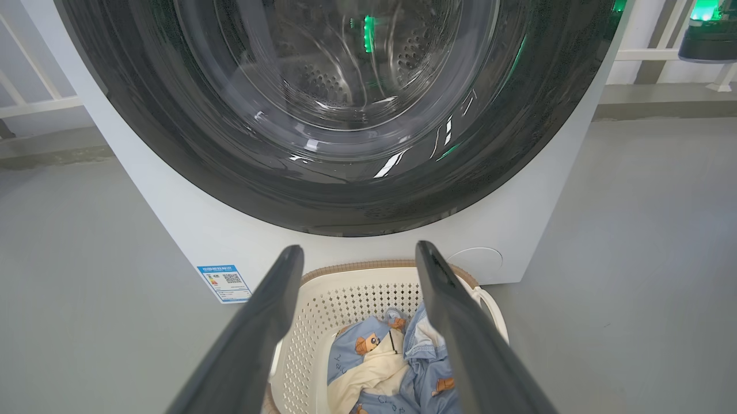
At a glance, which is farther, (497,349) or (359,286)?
(359,286)

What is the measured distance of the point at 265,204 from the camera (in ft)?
1.128

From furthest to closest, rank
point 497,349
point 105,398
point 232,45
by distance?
point 105,398
point 232,45
point 497,349

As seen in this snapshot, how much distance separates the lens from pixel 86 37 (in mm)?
222

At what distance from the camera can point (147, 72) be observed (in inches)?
10.16

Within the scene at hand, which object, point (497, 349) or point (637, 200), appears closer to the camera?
point (497, 349)

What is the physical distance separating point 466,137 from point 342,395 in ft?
1.188

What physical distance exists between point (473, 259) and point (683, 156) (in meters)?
0.908

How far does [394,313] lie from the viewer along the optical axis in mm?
468

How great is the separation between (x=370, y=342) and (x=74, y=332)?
0.587 meters

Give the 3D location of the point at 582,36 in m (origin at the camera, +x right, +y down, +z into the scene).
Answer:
(0.175, -0.135, 0.223)

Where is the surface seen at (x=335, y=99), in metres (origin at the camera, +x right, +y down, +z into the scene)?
(-0.039, -0.123, 0.340)

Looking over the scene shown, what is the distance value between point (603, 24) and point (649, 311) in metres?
0.509

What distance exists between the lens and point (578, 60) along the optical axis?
23.4cm

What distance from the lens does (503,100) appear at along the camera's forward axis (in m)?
0.268

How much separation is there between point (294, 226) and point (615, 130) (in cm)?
119.9

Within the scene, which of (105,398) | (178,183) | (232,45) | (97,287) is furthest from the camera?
(97,287)

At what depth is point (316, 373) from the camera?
1.396 feet

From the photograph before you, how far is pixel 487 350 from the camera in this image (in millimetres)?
66

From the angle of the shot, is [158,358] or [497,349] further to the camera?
[158,358]

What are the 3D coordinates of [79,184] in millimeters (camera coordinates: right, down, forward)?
(-1041, -66, 984)

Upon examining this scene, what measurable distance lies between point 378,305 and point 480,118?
1.100 ft

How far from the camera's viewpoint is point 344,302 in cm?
46.7
